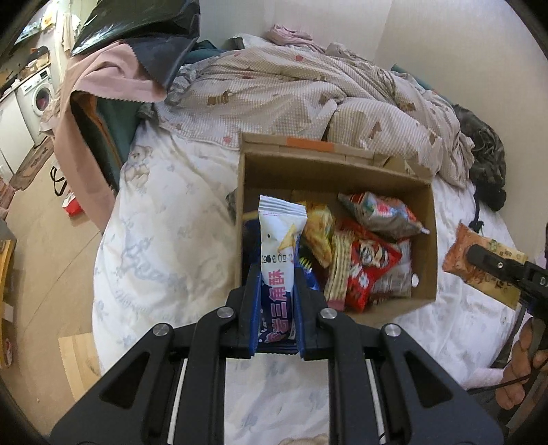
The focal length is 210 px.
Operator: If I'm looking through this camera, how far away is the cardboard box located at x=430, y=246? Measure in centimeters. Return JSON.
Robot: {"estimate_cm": 25.2}
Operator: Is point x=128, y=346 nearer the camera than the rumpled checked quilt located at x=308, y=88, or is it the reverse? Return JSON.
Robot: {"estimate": "point x=128, y=346"}
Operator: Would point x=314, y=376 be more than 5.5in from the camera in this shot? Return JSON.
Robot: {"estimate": true}
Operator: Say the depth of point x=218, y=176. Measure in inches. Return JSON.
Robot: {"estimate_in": 15.7}
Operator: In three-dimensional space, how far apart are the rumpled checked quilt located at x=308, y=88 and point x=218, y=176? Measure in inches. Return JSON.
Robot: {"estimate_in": 12.8}
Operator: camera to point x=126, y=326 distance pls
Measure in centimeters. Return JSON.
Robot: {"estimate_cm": 21.1}
